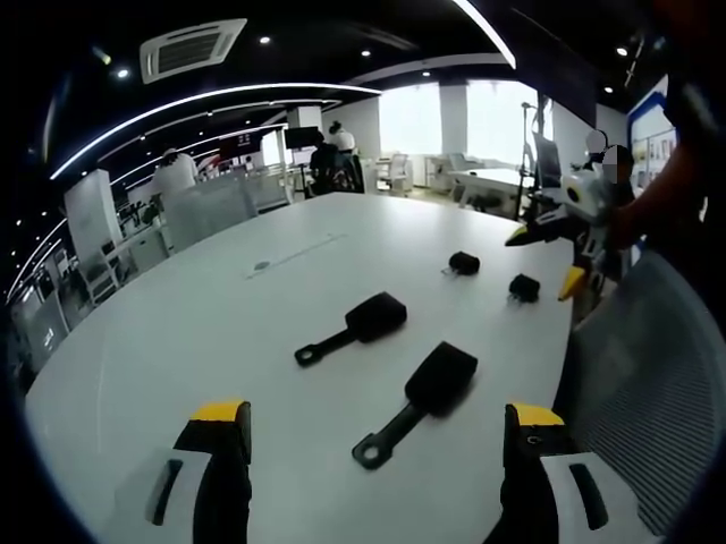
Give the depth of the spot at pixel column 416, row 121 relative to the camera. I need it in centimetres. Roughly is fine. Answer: 390 cm
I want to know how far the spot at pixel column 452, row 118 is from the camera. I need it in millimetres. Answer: 3419 mm
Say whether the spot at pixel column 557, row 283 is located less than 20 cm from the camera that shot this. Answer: nope
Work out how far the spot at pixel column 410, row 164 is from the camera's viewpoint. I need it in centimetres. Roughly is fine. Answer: 411 cm
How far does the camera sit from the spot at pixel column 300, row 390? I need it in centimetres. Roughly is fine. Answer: 25 cm
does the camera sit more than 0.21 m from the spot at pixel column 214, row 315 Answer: yep
